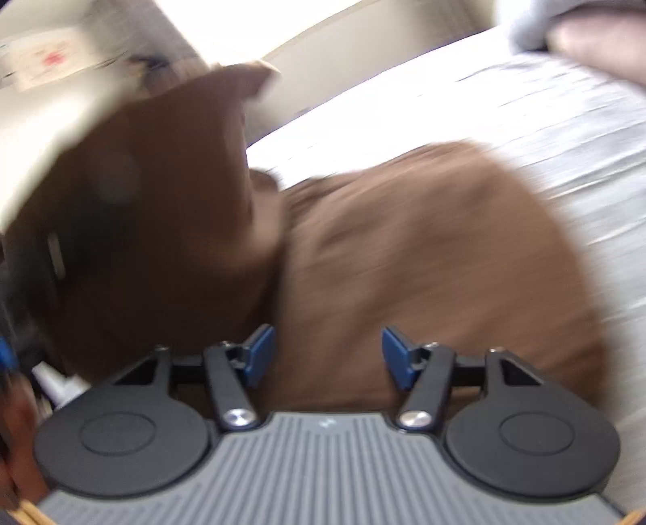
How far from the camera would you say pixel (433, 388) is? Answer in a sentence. The distance between the lens and pixel (433, 388) is 7.0 cm.
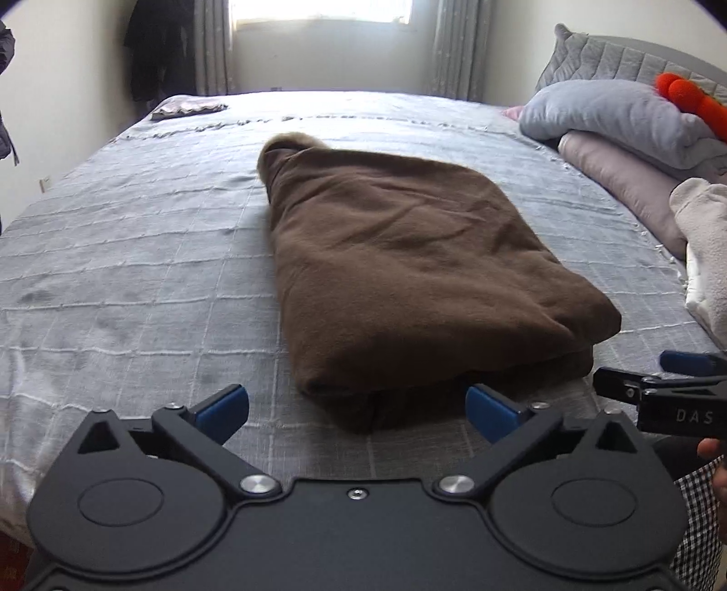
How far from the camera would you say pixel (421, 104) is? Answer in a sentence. The distance between the lens and pixel (421, 104) is 128.5 cm.
